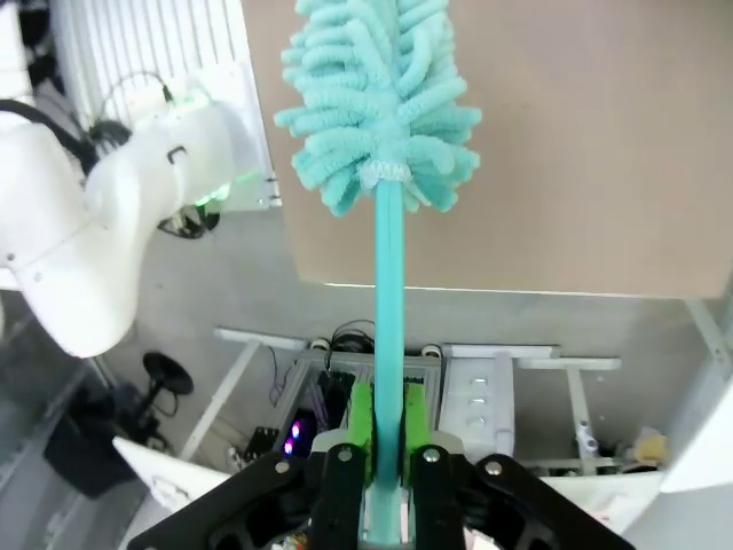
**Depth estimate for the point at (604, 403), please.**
Around 144.0 centimetres.

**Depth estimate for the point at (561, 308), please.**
Around 127.7 centimetres.

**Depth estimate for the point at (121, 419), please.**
Around 180.9 centimetres.

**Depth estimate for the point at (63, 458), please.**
Around 152.6 centimetres.

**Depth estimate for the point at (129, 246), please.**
Around 38.3 centimetres.

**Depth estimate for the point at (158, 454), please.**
Around 117.5 centimetres.

